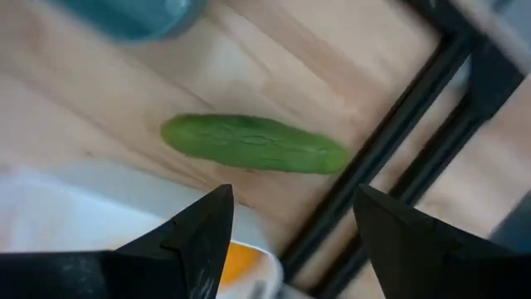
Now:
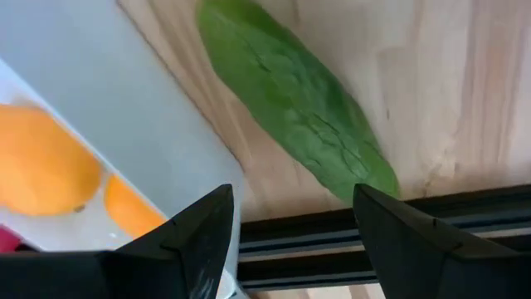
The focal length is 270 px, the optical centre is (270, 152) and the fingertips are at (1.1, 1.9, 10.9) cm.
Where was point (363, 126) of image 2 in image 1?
[278, 125]
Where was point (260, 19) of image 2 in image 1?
[190, 118]
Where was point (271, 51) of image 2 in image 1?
[203, 126]
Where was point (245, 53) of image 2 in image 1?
[195, 137]
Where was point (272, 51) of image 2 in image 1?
[203, 125]
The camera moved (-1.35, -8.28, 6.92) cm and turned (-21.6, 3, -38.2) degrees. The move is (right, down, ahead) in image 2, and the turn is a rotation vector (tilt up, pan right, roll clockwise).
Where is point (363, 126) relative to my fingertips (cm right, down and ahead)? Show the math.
Same point in image 1: (278, 125)
Lens distortion: small
With the camera's turn undone = (278, 125) rotated by (21.6, -3, 38.2) degrees = (317, 29)
Disparity in y = 29 - 126 = -97 px
Pixels from centre = 29 - 152 = -123 px
Depth = (focal length * move down - pixels from centre * move ahead) / disparity = (270 * (-8.28) - (-123) * 6.92) / (-97) = (-2235.6 - (-851.16)) / (-97) = -1384.44 / (-97) = 14.3 cm
Right of the camera = (x - centre x) * depth / focal length = (363 - 270) * 14.3 / 270 = 4.9 cm
Down from the camera = (y - centre y) * depth / focal length = (126 - 152) * 14.3 / 270 = -1.4 cm
Offset = (right, down, depth) - fingertips = (4.9, -1.4, 14.3) - (1.1, 1.9, 10.9) = (3.8, -3.3, 3.4) cm
Between the fingers? no
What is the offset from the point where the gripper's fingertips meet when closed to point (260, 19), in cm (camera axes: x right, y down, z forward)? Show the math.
Same point in image 1: (190, 118)
Lens distortion: small
With the camera's turn undone = (190, 118) rotated by (21.6, -3, 38.2) degrees = (243, -49)
Disparity in y = -49 - 19 = -68 px
Pixels from centre = -49 - 152 = -201 px
Depth = (focal length * move down - pixels from centre * move ahead) / disparity = (270 * (-8.28) - (-201) * 6.92) / (-68) = (-2235.6 - (-1390.92)) / (-68) = -844.68 / (-68) = 12.4 cm
Right of the camera = (x - centre x) * depth / focal length = (260 - 270) * 12.4 / 270 = -0.5 cm
Down from the camera = (y - centre y) * depth / focal length = (19 - 152) * 12.4 / 270 = -6.1 cm
Offset = (right, down, depth) - fingertips = (-0.5, -6.1, 12.4) - (1.1, 1.9, 10.9) = (-1.6, -8.0, 1.5) cm
Between the fingers? no
